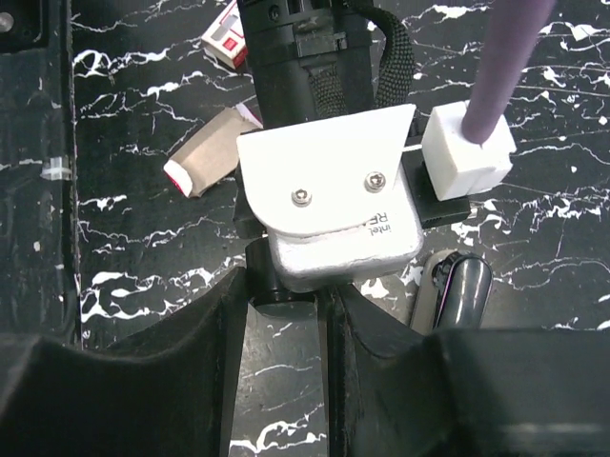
### Would you say the point at [153, 257] or the point at [354, 305] is farther from the camera?
(A) the point at [354, 305]
(B) the point at [153, 257]
B

### Can you estimate how far the point at [358, 188] is from the point at [461, 293]?
(A) 165 mm
(B) 36 mm
(C) 352 mm
(D) 77 mm
A

### In terms of depth, which comes first from the camera: the point at [358, 188] or the point at [88, 199]?
(A) the point at [358, 188]
(B) the point at [88, 199]
A

### From this vantage point, how far off is the point at [358, 159]?
(A) 101 mm
(B) 57 mm
(C) 18 mm
(D) 32 mm
A

